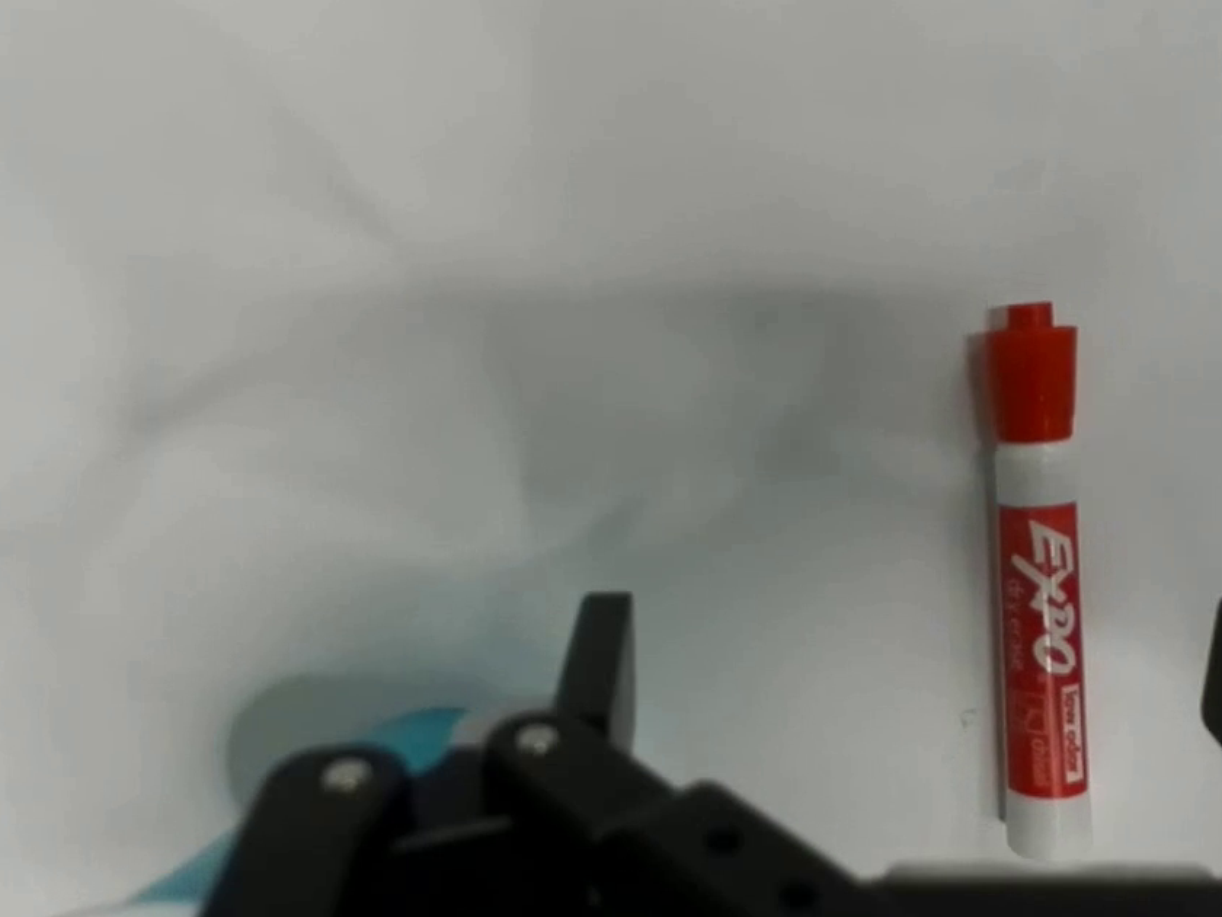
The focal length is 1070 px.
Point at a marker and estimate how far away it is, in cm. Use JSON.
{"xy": [1029, 344], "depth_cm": 21.5}
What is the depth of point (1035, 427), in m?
0.218
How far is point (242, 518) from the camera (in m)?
0.245
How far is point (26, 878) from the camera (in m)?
0.263
